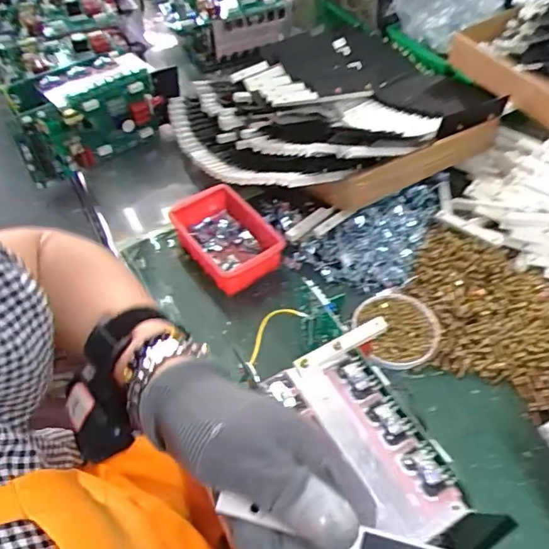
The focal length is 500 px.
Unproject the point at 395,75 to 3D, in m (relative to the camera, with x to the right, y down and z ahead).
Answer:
(0.216, -0.355, 0.886)

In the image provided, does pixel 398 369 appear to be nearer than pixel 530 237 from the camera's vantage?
Yes

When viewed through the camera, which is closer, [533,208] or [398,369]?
[398,369]

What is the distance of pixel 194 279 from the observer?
68.6 cm

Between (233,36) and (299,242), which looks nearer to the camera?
(299,242)

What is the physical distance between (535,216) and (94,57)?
0.752 metres

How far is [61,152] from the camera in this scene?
0.777 metres

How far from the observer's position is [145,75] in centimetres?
81.5

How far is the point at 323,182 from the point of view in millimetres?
638

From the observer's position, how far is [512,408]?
538 mm

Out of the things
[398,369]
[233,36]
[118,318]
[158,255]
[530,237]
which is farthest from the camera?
[233,36]

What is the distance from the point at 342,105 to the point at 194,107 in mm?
253

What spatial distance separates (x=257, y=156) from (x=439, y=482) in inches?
19.42

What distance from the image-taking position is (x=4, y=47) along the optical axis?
2.903ft

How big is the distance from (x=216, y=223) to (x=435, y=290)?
1.033 feet

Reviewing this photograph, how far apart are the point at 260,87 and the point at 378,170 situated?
1.017 ft

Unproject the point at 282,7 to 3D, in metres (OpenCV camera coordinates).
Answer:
(0.017, -0.549, 1.022)

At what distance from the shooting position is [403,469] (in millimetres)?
390

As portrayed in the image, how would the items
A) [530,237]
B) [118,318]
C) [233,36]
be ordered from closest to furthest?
[118,318]
[530,237]
[233,36]

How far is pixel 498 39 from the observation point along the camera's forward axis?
827 mm

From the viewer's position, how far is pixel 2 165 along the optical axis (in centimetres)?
88.8

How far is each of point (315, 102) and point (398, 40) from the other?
0.860 feet

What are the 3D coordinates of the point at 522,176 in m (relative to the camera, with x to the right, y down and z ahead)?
(0.334, -0.132, 0.671)
